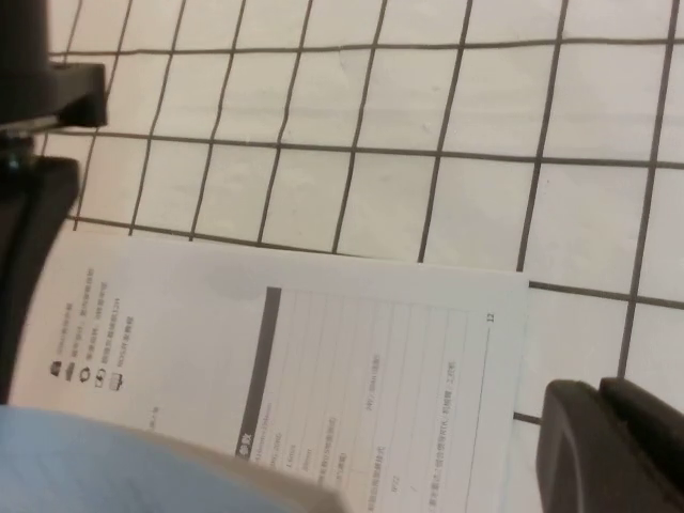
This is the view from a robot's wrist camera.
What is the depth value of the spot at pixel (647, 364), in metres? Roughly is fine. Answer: Approximately 0.23 metres
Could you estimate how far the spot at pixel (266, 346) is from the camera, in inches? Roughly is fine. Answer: Approximately 12 inches
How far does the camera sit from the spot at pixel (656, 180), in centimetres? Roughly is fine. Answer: Approximately 24 centimetres
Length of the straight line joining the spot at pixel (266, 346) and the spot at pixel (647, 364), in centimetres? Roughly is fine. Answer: Approximately 16 centimetres
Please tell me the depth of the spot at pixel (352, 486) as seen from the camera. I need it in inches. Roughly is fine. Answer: Approximately 11 inches
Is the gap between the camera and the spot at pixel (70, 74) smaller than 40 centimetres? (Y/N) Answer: Y
